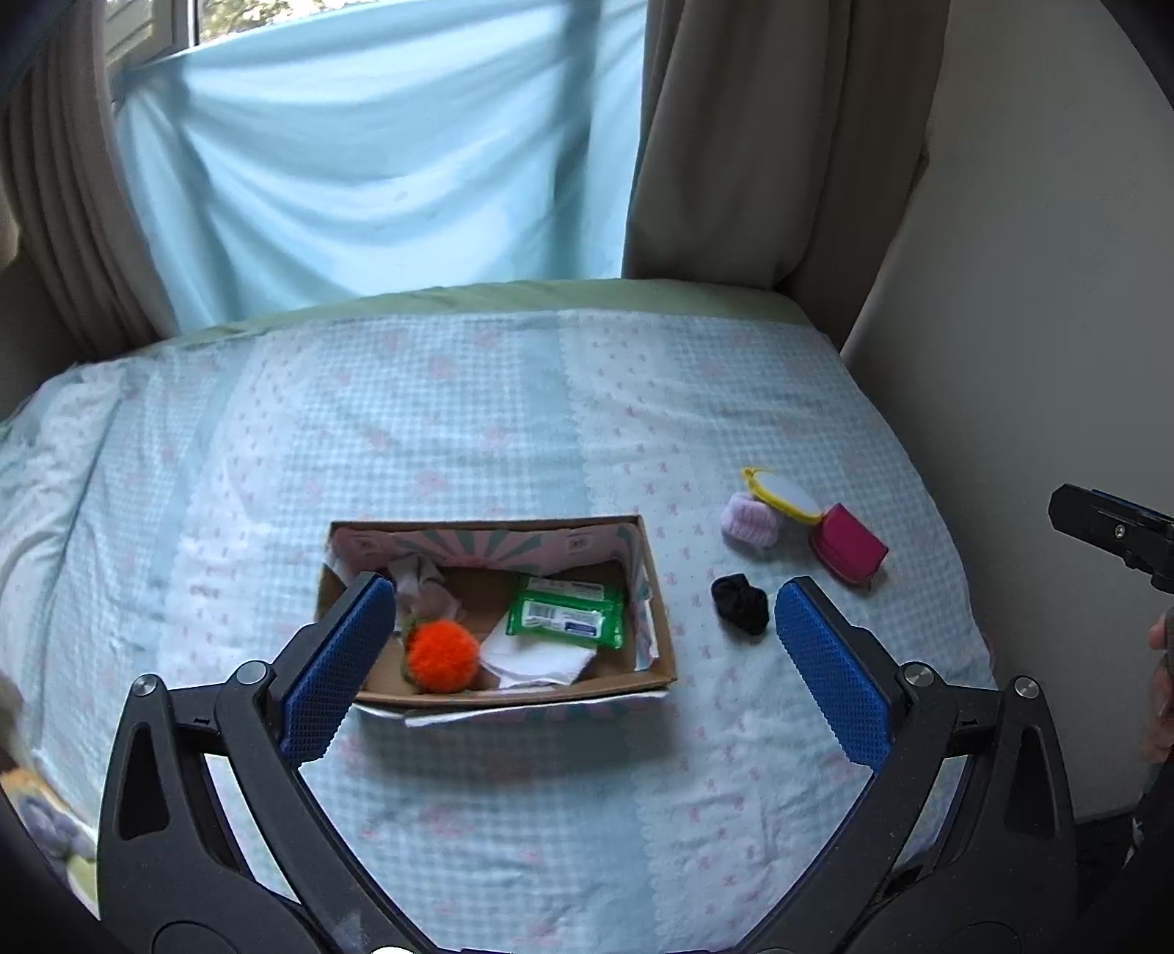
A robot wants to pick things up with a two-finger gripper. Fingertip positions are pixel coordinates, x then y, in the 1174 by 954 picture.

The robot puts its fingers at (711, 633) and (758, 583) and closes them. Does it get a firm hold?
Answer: Yes

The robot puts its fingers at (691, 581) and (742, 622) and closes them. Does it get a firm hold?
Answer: No

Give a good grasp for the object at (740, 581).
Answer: [[717, 633], [755, 582]]

